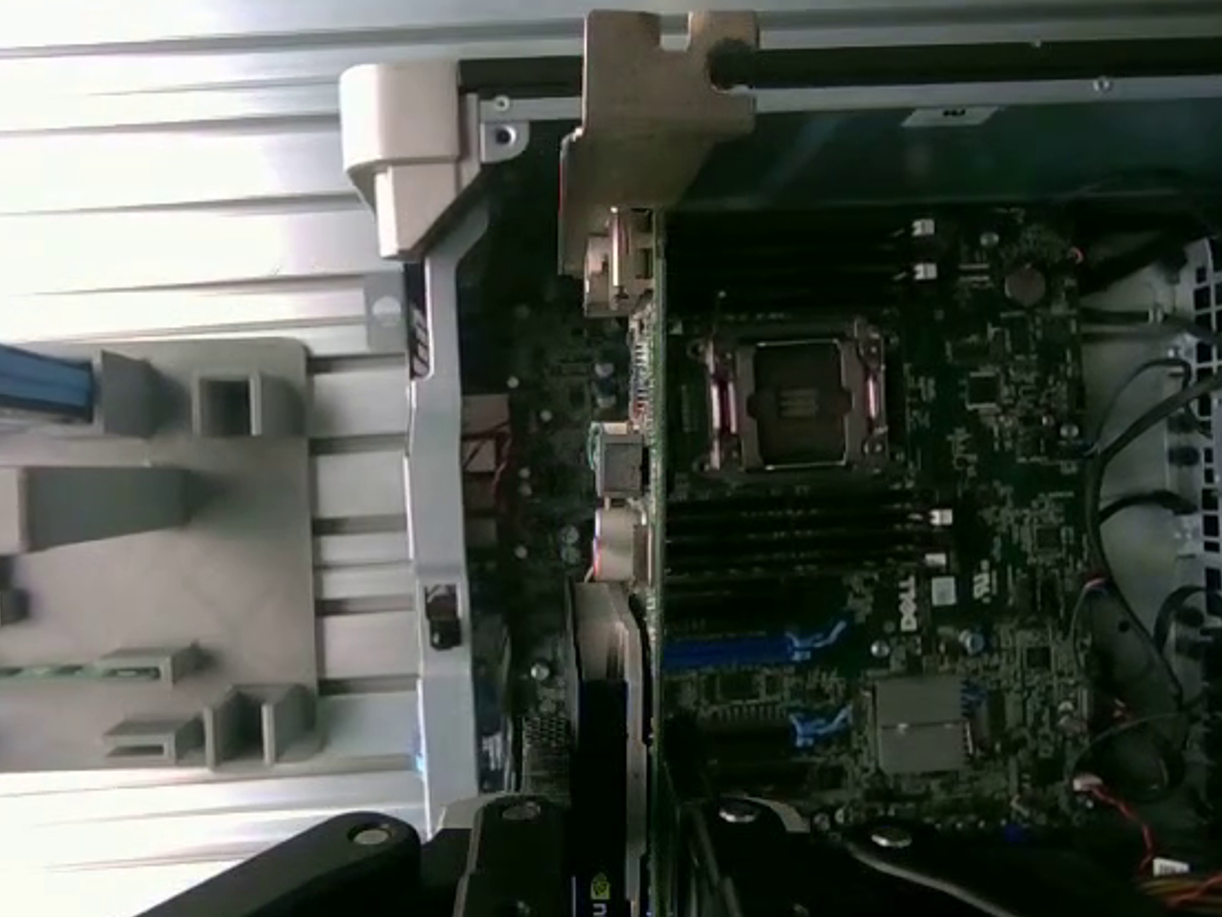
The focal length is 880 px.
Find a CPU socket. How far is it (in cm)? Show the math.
Location: (793, 390)
Opposite edges: (708, 405), (883, 392)
Size in pixels = √((883 − 708)² + (405 − 392)²) = 175 px
True size ≈ 8.4 cm
Distance from the camera = focal length × true size / size in pixels = 880 × 8.4 / 175 = 42.2 cm
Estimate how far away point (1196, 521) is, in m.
0.435
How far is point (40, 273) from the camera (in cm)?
42.7
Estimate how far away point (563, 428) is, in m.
0.414
